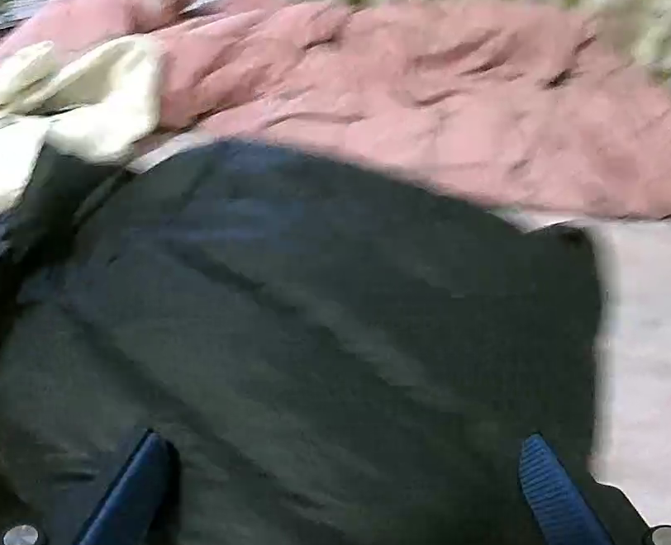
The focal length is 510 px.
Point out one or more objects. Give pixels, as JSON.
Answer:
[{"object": "black padded jacket", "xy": [305, 400]}]

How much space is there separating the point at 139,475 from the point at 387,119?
0.573 m

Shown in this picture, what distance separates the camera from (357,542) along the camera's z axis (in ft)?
0.325

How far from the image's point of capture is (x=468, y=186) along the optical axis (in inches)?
20.56

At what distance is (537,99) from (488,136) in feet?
0.445

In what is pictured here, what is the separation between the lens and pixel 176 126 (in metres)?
0.726

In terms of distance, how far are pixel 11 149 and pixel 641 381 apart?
2.246 feet

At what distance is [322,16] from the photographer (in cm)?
72.4

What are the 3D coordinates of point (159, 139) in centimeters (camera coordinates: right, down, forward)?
(-26.6, -20.3, 71.5)

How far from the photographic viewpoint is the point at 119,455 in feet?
0.304

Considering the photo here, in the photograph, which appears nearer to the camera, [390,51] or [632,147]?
[632,147]

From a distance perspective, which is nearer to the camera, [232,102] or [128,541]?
[128,541]

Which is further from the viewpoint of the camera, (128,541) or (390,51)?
(390,51)

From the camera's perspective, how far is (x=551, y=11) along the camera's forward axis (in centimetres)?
67.8

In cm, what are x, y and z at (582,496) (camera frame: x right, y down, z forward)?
(4.6, 4.2, 8.0)

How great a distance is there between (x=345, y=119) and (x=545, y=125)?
248mm

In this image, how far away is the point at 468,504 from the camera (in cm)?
10.8

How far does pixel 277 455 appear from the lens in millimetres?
113
